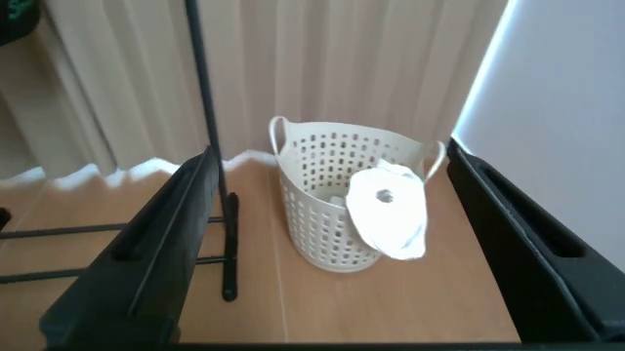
### Along the viewing direction, how far away is the spot at (469, 332), in cm? Round it.
86

### Along the viewing direction, how far away is the spot at (271, 112), in cm? Round it.
126

### Along the viewing direction, how far away is the spot at (450, 116), in cm? Round it.
141

### Along the viewing direction, how far away is the spot at (63, 208), in cm? Round it.
112

